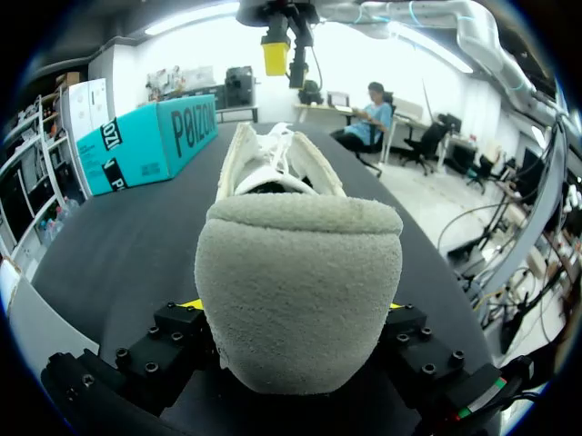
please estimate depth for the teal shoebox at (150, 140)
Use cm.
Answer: 25.4
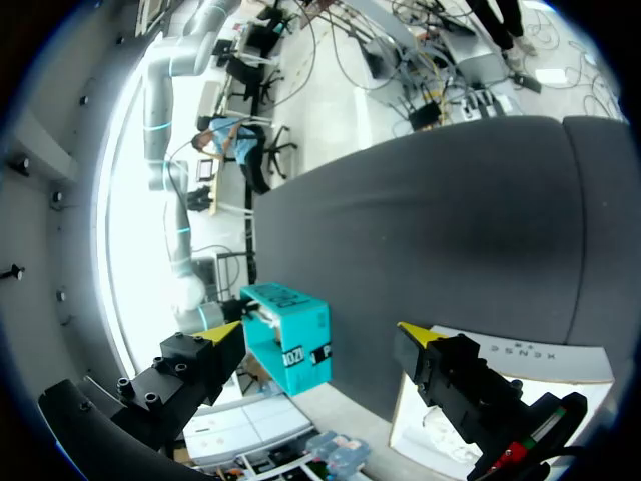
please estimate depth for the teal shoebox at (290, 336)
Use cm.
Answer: 51.7
